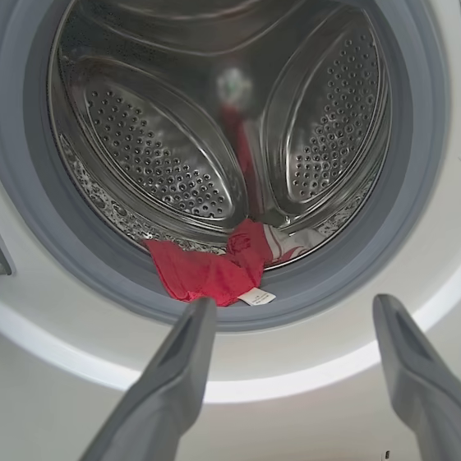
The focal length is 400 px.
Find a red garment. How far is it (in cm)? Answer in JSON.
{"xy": [198, 274], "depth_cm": 35.5}
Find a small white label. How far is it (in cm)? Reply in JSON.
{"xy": [256, 297], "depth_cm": 37.1}
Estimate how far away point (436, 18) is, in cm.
26.6
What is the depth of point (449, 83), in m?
0.286
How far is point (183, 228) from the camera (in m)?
0.380
